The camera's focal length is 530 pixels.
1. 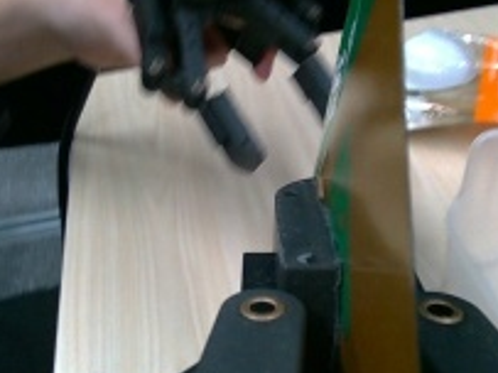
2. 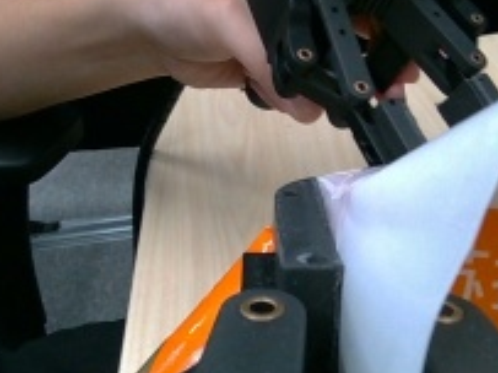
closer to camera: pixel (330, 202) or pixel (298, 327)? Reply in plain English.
Pixel (298, 327) is closer.
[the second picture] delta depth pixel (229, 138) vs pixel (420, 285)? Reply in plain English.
14.1in more distance.
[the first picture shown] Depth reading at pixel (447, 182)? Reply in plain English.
About 15.0in from the camera.
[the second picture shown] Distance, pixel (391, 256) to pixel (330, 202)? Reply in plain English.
I get 1.0in.
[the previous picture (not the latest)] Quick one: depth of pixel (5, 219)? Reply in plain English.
54.2in from the camera.
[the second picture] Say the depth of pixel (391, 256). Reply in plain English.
Maybe 2.9in.
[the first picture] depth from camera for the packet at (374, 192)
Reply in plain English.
2.8in from the camera.
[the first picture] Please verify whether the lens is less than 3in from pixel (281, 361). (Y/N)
Y
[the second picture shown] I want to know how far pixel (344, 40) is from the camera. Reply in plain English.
The camera is 7.4in from pixel (344, 40).
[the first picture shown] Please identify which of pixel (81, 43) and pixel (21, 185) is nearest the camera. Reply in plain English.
Pixel (81, 43), it seems.
